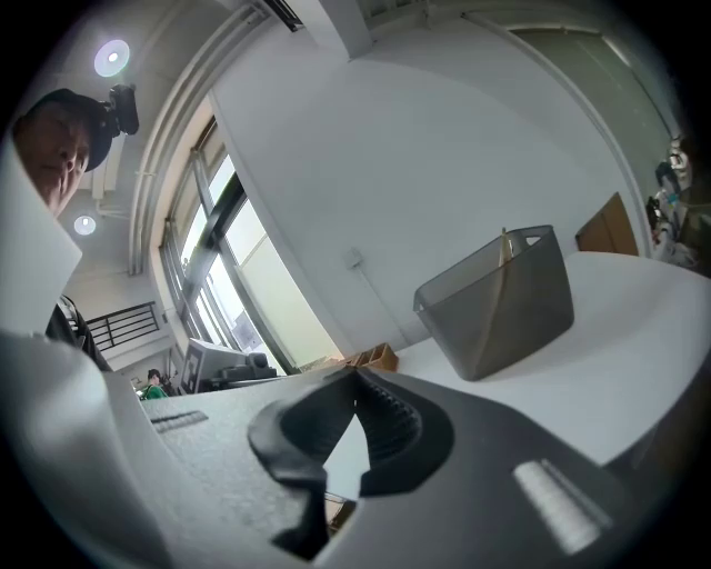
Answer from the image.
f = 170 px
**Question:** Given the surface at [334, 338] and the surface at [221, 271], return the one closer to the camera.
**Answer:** The surface at [334, 338].

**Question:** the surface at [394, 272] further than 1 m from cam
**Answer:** Nope.

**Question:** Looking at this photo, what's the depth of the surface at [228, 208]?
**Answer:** ~1.44 m.

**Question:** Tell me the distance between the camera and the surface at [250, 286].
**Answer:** ~1.62 m.

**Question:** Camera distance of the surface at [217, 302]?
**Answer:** ~1.89 m.

